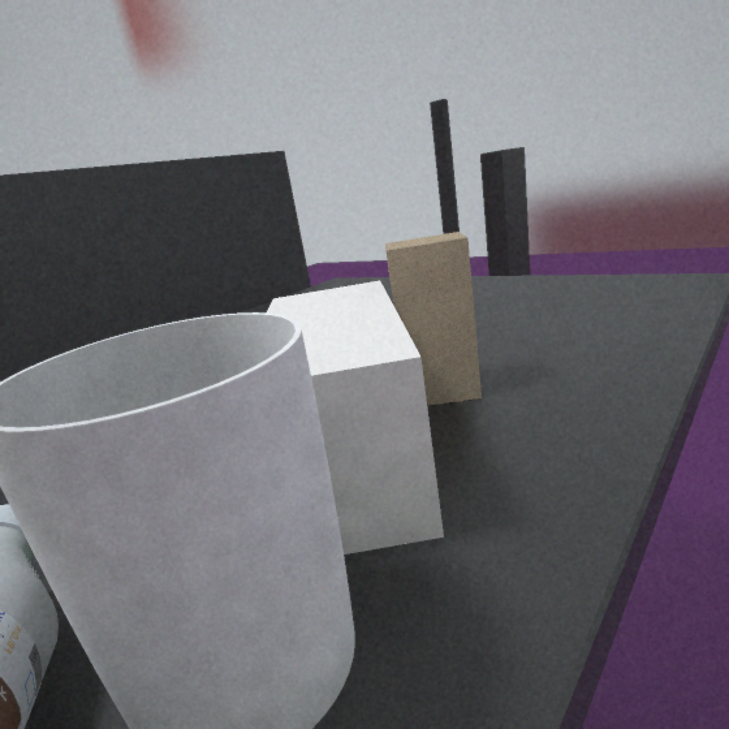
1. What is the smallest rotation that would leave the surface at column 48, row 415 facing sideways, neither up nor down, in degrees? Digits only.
0
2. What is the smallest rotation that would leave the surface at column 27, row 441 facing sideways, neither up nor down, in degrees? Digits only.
0
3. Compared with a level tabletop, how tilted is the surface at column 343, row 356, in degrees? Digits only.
0
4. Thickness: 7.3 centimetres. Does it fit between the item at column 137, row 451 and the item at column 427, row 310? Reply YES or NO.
YES
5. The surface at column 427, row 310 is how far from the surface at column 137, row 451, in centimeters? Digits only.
24.6
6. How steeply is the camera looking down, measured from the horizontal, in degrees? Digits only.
20
